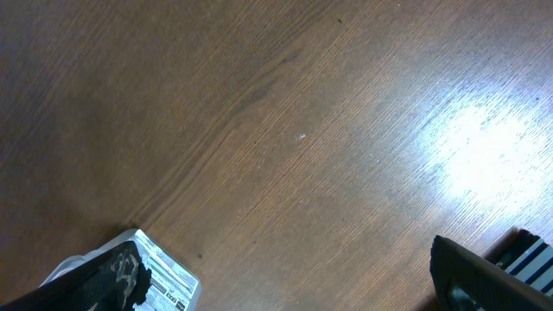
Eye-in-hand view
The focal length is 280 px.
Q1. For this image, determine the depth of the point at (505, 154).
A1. 11.9 in from the camera.

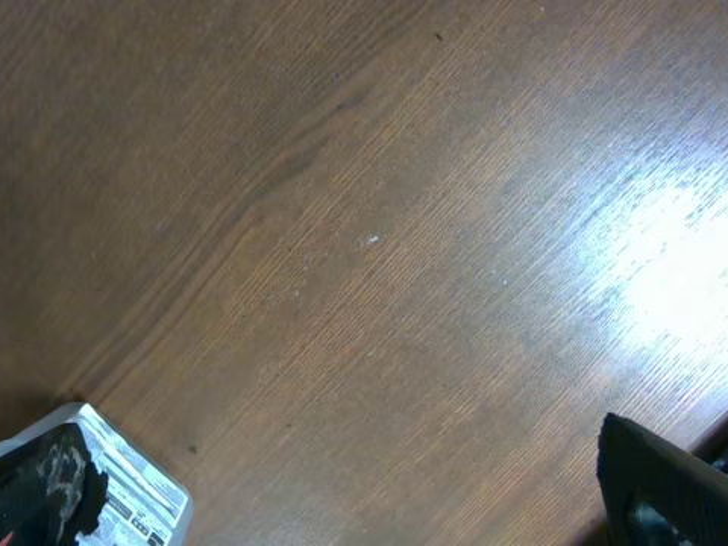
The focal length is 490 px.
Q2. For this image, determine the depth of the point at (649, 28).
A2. 11.7 in from the camera.

